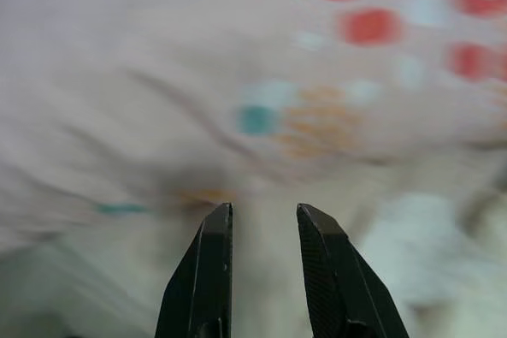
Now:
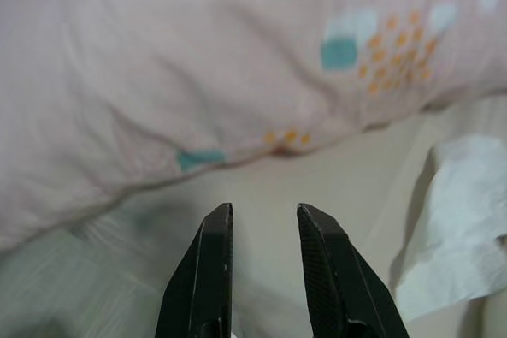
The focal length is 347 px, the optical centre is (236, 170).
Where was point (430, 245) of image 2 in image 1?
hidden
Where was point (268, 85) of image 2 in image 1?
[182, 147]
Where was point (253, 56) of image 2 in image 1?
[165, 121]
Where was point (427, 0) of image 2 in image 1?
[348, 75]
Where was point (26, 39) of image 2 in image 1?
out of view
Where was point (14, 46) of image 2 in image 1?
out of view
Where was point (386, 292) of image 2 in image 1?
on the gripper
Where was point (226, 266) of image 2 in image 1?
on the gripper
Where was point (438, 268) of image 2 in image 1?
out of view
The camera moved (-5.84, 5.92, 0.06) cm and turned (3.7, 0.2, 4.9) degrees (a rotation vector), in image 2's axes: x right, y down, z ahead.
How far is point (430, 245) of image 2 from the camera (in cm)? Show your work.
Match in image 1: hidden, so can't triangulate
Depth ≈ 27.6 cm
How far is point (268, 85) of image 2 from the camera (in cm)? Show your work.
Match in image 1: (182, 147)
Lens distortion: small
Corrected for the turn = (182, 147) rotated by (-3.7, -0.2, -4.9) degrees = (180, 174)
Shift in y = 174 − 85 = 89 px
Pixels from centre = 174 − 170 = 4 px
Depth = (focal length × move down − pixels from centre × move ahead) ÷ shift = (347 × 5.92 − 4 × 0.06) ÷ 89 = (2054.24 − 0.24) ÷ 89 = 2054 ÷ 89 = 23.1 cm
